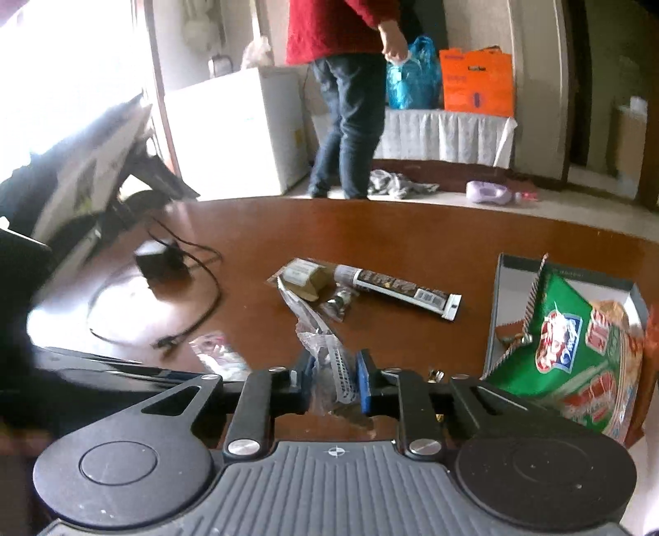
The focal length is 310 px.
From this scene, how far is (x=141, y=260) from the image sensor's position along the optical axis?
15.38 inches

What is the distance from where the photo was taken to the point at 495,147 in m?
1.43

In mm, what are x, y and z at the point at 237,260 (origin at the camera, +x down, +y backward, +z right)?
(-34, -412, -135)

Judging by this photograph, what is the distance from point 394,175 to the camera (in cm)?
171.7

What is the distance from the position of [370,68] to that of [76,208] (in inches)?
43.38

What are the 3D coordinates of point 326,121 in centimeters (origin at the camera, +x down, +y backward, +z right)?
(-98.7, -168.5, -4.8)

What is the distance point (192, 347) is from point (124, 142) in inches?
40.22

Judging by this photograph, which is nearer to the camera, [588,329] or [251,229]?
[588,329]

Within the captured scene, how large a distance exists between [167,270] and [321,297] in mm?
243

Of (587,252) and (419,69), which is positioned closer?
(587,252)

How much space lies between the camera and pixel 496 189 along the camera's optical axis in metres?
1.48

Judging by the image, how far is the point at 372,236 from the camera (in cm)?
41.7

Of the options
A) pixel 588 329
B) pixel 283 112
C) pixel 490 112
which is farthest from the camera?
pixel 283 112

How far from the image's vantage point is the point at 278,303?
0.33 metres

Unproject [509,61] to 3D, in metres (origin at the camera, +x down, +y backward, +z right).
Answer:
(-1.139, -1.078, 0.891)

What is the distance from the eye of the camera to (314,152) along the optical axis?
2.19 meters

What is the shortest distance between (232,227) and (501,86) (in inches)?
61.98

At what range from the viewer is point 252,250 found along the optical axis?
0.43 metres

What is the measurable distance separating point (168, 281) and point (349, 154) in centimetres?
98.3

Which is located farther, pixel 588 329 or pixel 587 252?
pixel 587 252

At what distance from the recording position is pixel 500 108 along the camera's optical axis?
4.238 feet

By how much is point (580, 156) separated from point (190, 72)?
12.128 ft

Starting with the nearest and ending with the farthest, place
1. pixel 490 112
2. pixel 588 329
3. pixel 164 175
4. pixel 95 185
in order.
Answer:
pixel 588 329
pixel 95 185
pixel 164 175
pixel 490 112
